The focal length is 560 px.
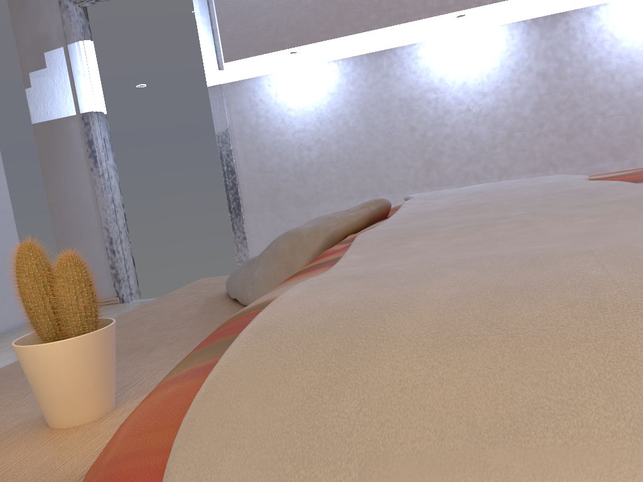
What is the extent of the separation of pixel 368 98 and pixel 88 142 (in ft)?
6.23

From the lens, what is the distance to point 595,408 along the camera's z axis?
0.28 metres

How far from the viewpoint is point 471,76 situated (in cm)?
312

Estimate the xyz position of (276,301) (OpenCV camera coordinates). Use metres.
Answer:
(-0.04, 0.05, 0.45)

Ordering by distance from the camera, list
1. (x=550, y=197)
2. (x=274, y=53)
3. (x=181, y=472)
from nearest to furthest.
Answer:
(x=181, y=472) < (x=550, y=197) < (x=274, y=53)

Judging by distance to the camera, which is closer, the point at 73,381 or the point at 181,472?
the point at 181,472

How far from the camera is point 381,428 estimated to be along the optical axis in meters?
0.31

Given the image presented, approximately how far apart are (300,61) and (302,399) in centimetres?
322

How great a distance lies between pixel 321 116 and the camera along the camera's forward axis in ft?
11.0

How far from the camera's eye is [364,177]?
3.34 metres

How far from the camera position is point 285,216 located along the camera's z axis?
3485mm

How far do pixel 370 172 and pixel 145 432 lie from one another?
3032 millimetres

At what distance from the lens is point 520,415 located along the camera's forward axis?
0.95ft

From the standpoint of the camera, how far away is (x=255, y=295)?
1384 millimetres

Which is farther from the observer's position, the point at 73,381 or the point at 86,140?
the point at 86,140

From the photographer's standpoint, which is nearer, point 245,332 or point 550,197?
point 245,332

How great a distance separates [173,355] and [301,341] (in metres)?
0.80

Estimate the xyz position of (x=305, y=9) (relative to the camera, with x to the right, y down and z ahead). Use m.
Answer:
(-0.09, -1.28, 3.07)

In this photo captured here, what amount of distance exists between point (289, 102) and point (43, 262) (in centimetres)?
272

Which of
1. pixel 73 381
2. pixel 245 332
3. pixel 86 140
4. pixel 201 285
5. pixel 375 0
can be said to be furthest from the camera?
pixel 86 140

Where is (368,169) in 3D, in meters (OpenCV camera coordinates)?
(0.28, -0.43, 3.32)

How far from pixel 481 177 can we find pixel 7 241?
292cm

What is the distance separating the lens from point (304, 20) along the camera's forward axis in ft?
10.1
